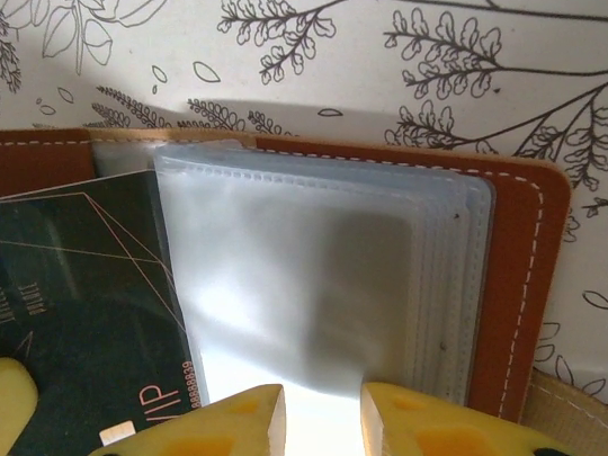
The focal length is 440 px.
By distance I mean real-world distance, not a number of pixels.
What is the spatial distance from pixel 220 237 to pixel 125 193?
0.072 ft

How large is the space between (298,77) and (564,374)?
0.08 metres

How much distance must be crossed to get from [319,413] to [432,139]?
0.216 ft

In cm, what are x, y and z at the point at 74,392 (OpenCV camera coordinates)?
(-5.4, 3.8, 10.3)

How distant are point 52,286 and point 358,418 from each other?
7.2cm

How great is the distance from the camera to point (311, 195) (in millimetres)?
78

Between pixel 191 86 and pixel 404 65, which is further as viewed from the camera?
pixel 191 86

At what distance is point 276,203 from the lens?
82 millimetres

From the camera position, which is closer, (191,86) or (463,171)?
(463,171)

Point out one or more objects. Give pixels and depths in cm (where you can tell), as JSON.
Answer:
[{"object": "tan stitched strap", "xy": [599, 439], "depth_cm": 7.8}, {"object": "clear sleeves", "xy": [318, 258]}]

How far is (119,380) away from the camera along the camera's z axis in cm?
10.6

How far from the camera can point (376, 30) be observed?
0.243 feet

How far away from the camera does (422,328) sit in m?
0.08

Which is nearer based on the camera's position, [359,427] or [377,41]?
[377,41]

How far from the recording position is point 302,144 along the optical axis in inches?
3.46

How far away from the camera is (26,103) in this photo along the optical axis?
12.6 centimetres

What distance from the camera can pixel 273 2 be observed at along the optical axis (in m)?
0.08

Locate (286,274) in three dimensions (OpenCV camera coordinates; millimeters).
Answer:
(-3, 9, 88)
